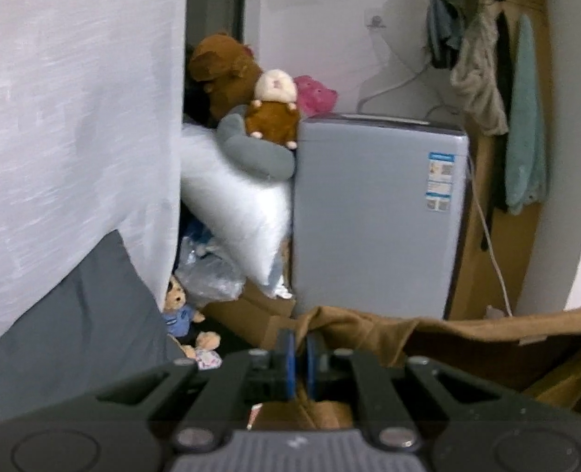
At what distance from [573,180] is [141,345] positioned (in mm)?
1173

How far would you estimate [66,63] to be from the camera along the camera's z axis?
1.664ft

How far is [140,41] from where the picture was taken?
68.2 centimetres

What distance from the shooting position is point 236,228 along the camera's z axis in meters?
0.92

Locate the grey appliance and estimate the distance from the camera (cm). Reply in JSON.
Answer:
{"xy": [374, 224], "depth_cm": 88.3}

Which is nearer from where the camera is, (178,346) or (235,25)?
(178,346)

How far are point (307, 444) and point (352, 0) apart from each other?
4.855 ft

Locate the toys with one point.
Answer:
(254, 89)

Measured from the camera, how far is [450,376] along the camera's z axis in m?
0.08

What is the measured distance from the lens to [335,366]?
0.347 feet

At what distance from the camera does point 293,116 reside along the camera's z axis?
2.981ft

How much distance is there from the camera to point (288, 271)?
1.02 m

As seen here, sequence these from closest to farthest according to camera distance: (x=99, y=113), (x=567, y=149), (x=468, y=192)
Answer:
(x=99, y=113) → (x=567, y=149) → (x=468, y=192)

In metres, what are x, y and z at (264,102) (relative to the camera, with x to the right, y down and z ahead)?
(-0.073, -0.369, 0.898)

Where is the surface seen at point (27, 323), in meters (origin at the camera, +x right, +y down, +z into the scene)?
(-0.497, 0.156, 0.493)

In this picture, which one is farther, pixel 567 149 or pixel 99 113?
pixel 567 149

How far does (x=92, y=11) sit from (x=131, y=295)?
644 millimetres

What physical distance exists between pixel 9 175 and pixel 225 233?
594mm

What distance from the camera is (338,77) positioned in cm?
124.8
